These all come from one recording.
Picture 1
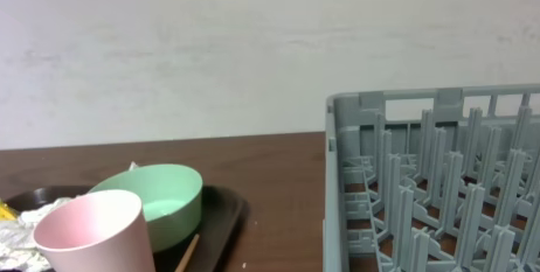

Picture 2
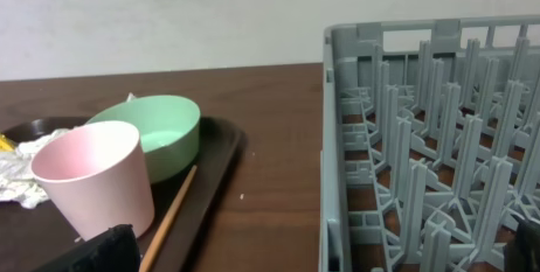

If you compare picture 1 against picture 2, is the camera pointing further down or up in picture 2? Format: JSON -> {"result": "down"}
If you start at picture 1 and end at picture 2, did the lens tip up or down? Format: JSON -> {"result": "down"}
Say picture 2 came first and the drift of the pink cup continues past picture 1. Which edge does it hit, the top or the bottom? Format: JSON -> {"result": "the bottom"}
